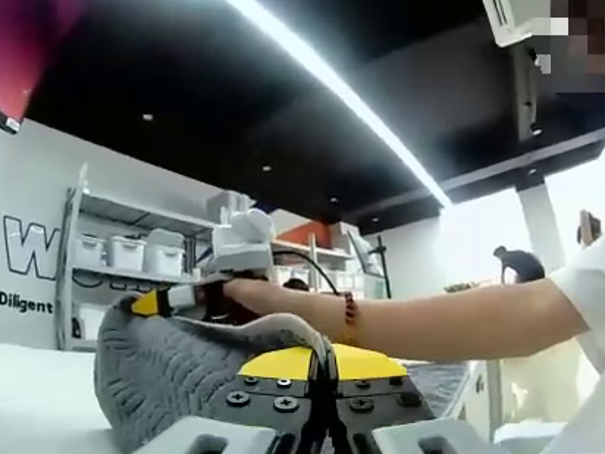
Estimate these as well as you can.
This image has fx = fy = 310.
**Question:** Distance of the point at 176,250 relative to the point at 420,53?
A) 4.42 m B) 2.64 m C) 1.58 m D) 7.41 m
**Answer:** B

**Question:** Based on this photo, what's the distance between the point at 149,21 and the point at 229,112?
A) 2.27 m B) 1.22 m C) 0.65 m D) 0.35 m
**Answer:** B

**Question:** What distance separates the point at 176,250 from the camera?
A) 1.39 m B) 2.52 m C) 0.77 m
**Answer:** B

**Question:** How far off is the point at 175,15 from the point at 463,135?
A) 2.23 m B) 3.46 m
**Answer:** B

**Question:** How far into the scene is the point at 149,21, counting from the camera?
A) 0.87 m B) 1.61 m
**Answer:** B

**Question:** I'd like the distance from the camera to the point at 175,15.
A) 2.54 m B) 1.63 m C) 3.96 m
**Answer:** B

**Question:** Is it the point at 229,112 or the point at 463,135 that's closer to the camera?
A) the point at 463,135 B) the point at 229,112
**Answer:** B

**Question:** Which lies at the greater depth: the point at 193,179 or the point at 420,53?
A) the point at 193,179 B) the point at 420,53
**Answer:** A

